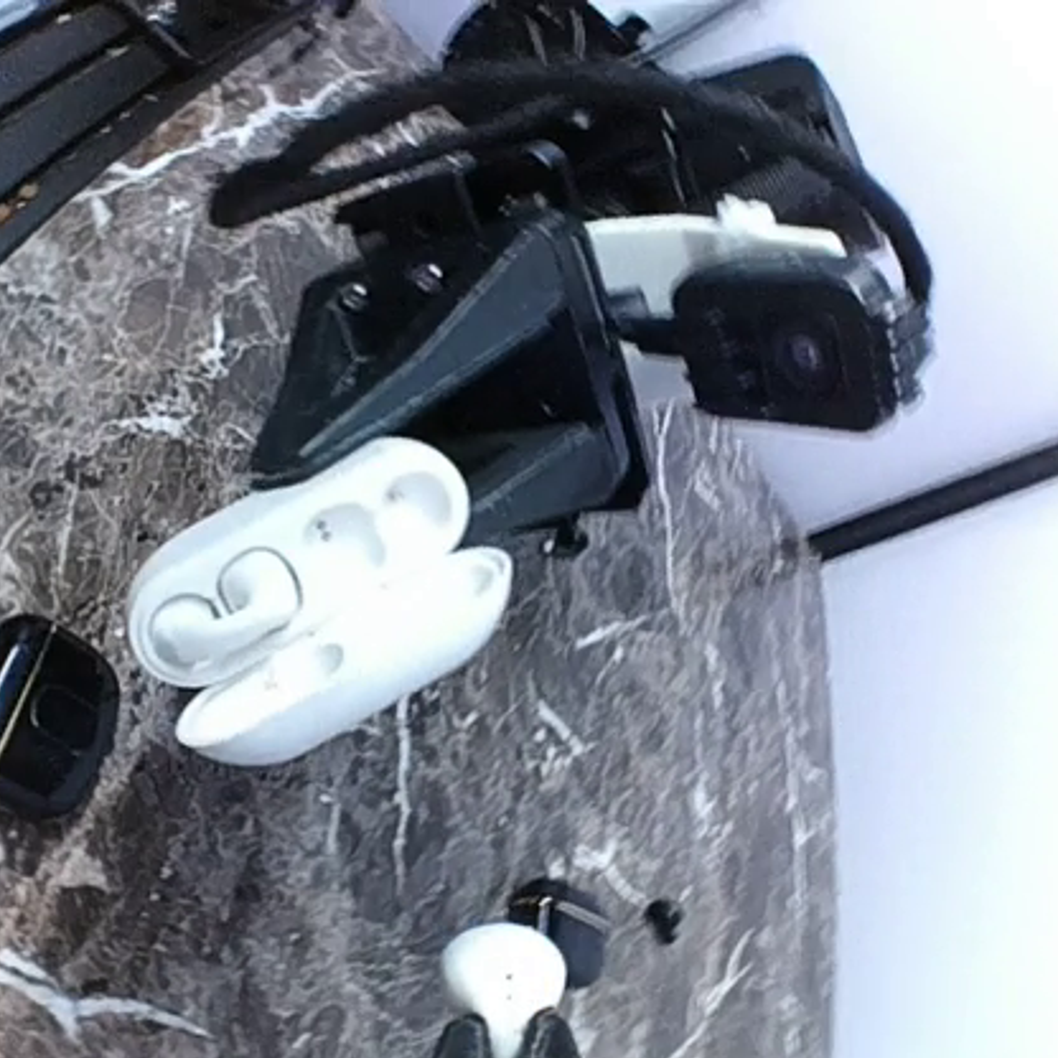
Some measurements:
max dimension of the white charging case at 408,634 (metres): 0.062
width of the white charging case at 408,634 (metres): 0.017
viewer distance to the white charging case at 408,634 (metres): 0.145
